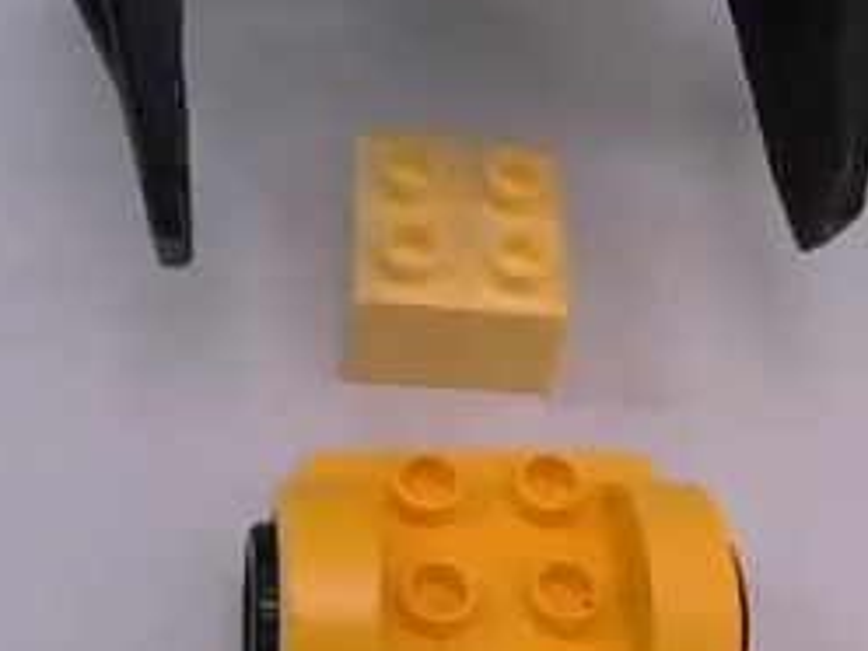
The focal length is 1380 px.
Is the breadth of the pale yellow four-stud block smaller than 7 centimeters?
yes
Need depth of the pale yellow four-stud block from the camera. (in centimetres) A rough figure will do.
20 centimeters
